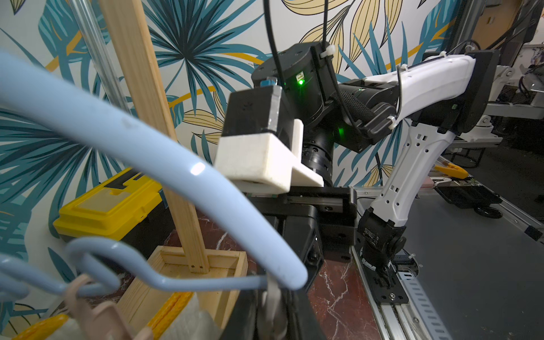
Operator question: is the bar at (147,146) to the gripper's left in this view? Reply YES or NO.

YES

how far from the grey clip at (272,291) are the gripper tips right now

roughly 3.1 cm

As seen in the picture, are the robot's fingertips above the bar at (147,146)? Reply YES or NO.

NO

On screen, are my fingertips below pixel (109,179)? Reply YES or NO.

YES

